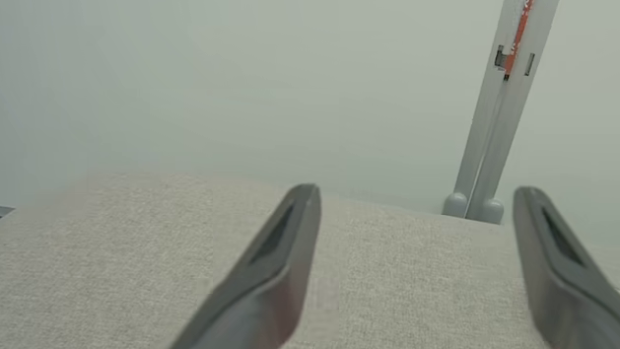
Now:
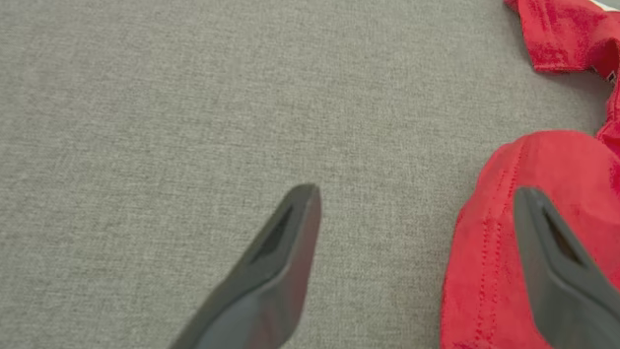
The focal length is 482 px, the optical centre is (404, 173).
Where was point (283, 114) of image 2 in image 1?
out of view
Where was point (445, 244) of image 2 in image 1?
out of view
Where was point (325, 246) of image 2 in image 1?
out of view
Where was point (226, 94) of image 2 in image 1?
out of view
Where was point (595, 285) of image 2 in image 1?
on the gripper
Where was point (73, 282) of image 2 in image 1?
out of view
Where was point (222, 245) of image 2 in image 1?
out of view
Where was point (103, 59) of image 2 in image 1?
out of view
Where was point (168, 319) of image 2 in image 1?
out of view
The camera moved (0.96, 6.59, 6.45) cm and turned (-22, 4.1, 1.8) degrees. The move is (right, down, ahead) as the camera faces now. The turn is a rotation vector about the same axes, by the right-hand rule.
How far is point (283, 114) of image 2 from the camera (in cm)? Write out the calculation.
Same point in image 1: out of view, so can't triangulate
Depth ≈ 23.4 cm
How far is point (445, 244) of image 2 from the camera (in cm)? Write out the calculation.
Same point in image 1: out of view, so can't triangulate
Depth ≈ 20.8 cm
